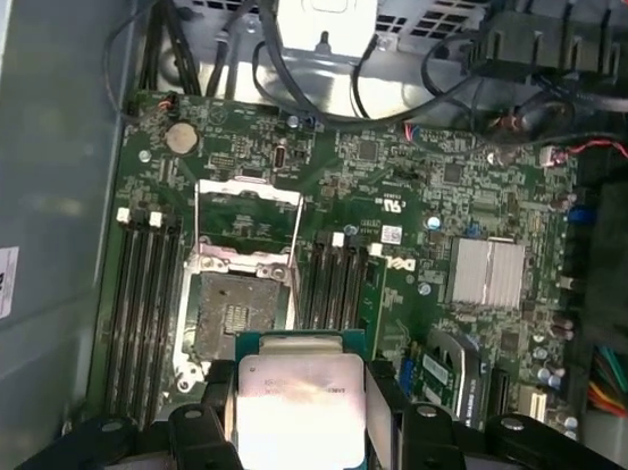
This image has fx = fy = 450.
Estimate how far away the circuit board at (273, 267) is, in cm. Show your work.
Physical span ≈ 29.9 cm
Endpoints: (105, 256), (556, 286)
Apparent span = sqrt((556 - 105)^2 + (286 - 256)^2) = 452 px
Distance = focal length * physical span / apparent span = 450 * 29.9 / 452 = 29.8 cm
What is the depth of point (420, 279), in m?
0.297
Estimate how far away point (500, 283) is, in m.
0.287
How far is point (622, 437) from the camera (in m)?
0.270
